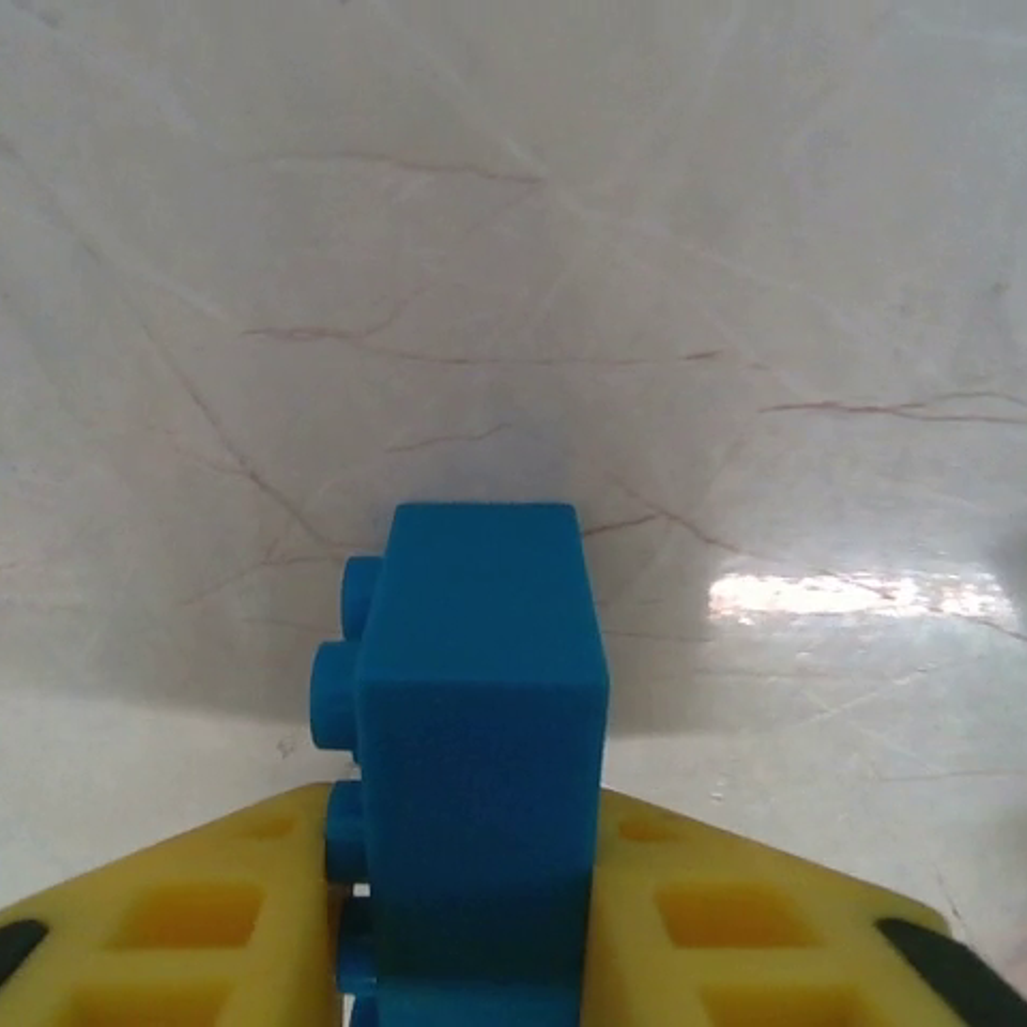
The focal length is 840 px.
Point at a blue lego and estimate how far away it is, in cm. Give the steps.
Location: (461, 690)
Edges: (360, 764), (600, 764)
Span in the image = 600 − 360 = 240 px
Real span ≈ 1.9 cm
Distance = focal length × real span / span in the image = 840 × 1.9 / 240 = 6.7 cm
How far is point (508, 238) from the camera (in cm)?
7.9
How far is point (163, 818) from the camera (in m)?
0.114
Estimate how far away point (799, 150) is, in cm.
7.4
